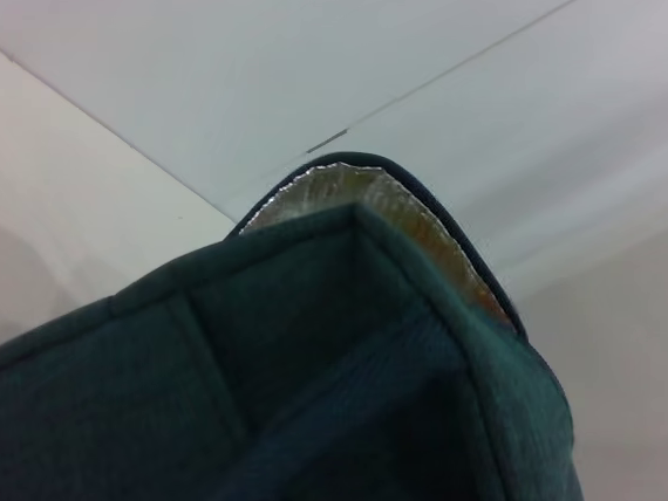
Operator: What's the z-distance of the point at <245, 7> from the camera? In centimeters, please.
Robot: Maybe 45.9 centimeters.
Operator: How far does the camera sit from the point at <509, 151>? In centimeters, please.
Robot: Depth: 83.6 centimeters.
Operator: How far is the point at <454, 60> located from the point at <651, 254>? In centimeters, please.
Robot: It's about 121.0 centimeters.
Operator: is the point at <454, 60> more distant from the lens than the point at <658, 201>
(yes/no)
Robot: No
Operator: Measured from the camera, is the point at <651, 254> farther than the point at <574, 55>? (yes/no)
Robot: Yes
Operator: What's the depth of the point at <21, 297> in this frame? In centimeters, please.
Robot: Roughly 32.9 centimeters.
